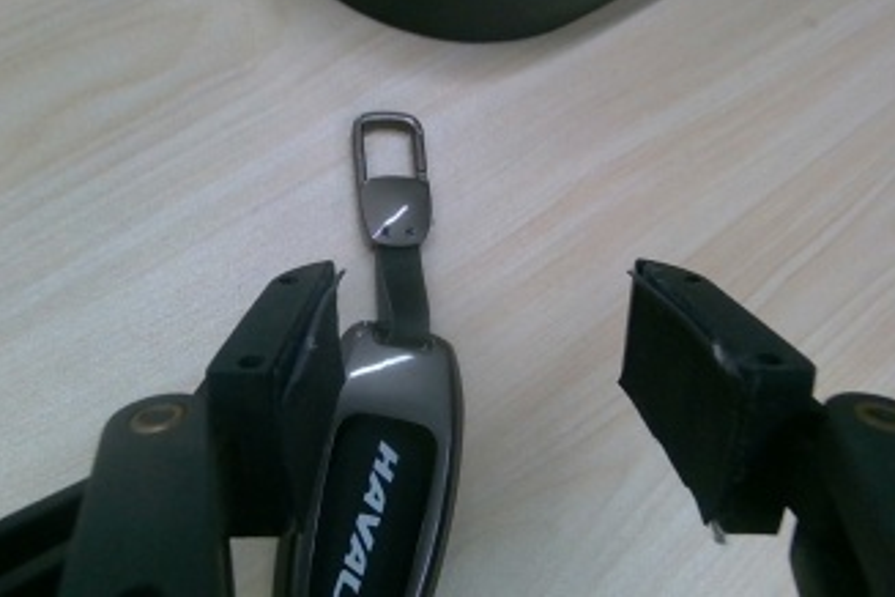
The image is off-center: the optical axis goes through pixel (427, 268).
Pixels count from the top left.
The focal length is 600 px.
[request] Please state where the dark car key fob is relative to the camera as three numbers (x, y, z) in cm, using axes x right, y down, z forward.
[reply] (-1.4, 6.5, 13.7)
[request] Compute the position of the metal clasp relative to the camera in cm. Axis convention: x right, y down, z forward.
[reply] (-1.0, -2.1, 16.8)
